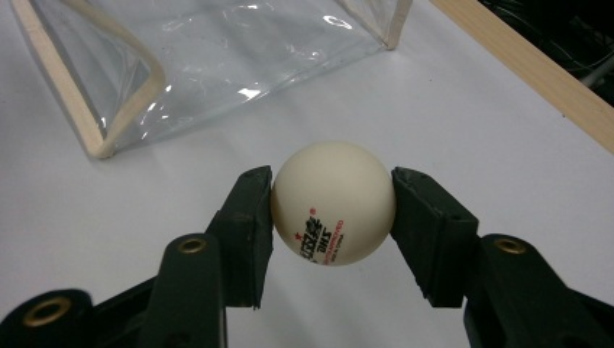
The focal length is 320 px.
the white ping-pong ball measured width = 1.3 inches
